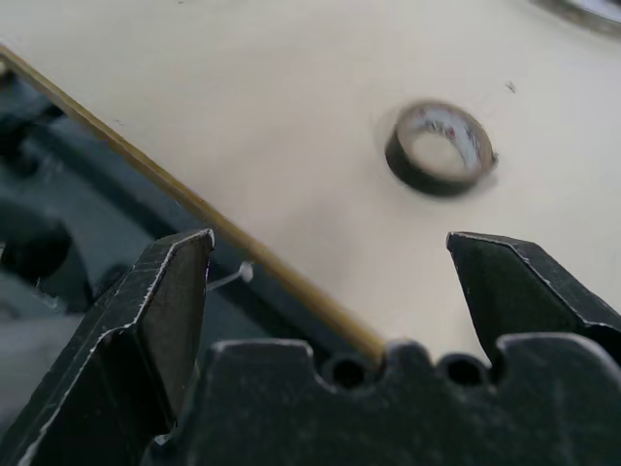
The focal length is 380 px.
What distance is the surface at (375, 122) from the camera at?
Estimated at 20.1 centimetres.
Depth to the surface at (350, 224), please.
16.9 centimetres, roughly.
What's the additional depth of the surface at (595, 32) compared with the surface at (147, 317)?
Close to 21.3 centimetres.
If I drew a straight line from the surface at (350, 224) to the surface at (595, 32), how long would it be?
Estimated: 25.5 centimetres.
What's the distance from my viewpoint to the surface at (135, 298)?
Roughly 6.2 centimetres.
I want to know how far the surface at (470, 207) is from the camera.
18.4 centimetres, roughly.
